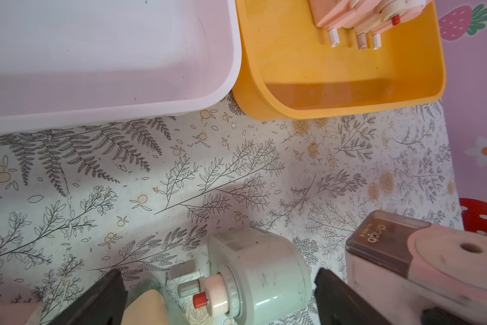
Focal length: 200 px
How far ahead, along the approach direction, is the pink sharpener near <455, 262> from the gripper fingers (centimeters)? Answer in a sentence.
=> The along-axis distance from the fingertips to the pink sharpener near <455, 262> works out to 2.0 centimeters.
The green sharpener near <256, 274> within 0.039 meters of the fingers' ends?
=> No
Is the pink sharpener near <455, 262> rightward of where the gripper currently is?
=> Yes
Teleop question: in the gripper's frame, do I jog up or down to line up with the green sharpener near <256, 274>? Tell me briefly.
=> Move down.
